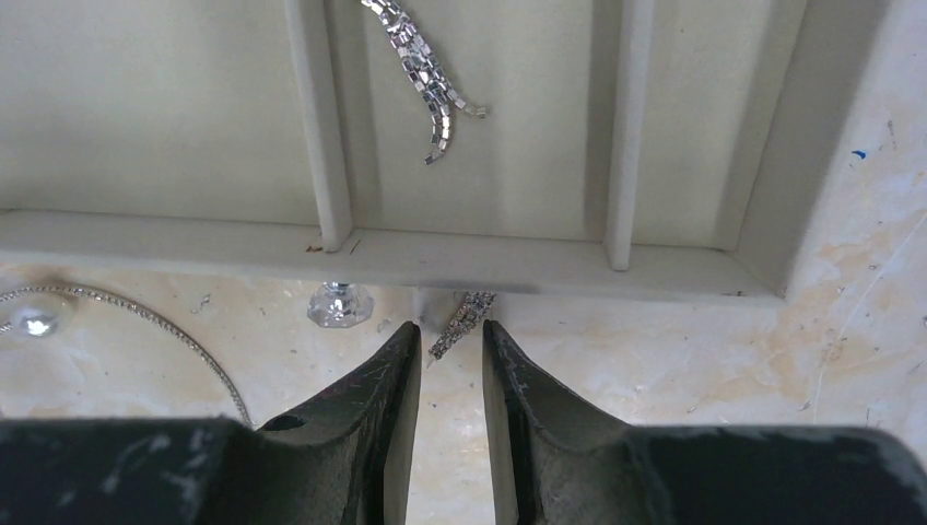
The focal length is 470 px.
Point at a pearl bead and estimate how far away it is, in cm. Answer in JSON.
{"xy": [43, 312], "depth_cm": 15.0}
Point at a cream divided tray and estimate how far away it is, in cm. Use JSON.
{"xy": [216, 125], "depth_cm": 13.0}
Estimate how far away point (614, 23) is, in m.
0.11
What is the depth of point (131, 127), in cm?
13.2
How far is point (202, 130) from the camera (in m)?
0.13
